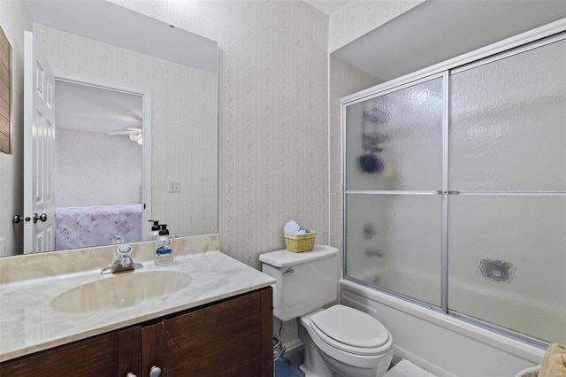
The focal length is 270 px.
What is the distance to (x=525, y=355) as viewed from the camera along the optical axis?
128 centimetres

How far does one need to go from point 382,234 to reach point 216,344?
4.80 feet

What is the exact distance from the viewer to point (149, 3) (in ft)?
4.34

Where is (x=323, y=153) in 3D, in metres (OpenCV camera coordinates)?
(0.31, -0.27, 2.09)

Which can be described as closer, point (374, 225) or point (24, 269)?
point (24, 269)

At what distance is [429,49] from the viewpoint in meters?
2.04

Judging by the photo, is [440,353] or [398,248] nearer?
[440,353]

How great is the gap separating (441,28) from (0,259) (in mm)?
2588

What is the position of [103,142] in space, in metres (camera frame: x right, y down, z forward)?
(-0.79, -0.20, 1.18)

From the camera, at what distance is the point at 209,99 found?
1482 millimetres

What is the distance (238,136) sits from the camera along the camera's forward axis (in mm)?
1615

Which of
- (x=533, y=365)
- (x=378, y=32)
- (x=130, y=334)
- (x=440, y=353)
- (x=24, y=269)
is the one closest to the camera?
(x=130, y=334)

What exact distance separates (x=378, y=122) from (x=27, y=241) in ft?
6.77

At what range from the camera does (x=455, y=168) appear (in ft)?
5.14

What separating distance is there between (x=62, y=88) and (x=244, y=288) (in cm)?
110

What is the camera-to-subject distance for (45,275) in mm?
1046

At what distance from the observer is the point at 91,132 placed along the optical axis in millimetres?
1153

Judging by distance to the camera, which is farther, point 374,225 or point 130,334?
point 374,225

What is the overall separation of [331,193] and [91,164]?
1547 millimetres

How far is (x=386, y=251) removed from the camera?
196cm

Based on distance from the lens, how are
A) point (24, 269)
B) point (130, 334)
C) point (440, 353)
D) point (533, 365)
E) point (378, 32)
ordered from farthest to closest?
point (378, 32) → point (440, 353) → point (533, 365) → point (24, 269) → point (130, 334)

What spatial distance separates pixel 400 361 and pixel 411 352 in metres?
0.09

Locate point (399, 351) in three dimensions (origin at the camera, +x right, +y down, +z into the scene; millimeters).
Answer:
(759, 1065, 1764)
